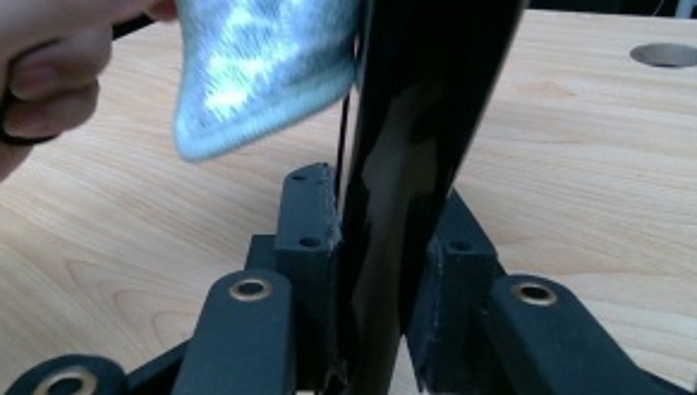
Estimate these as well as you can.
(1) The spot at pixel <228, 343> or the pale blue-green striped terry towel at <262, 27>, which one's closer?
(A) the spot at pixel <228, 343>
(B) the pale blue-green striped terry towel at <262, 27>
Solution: A
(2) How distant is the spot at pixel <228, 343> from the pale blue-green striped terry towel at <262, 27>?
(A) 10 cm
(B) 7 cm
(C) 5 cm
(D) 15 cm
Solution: A
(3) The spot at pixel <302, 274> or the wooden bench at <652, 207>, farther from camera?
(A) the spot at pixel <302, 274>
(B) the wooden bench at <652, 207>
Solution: B
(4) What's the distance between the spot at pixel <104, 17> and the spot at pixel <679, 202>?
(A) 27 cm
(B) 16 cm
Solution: A
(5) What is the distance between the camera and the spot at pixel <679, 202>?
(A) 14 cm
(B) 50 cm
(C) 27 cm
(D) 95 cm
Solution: C
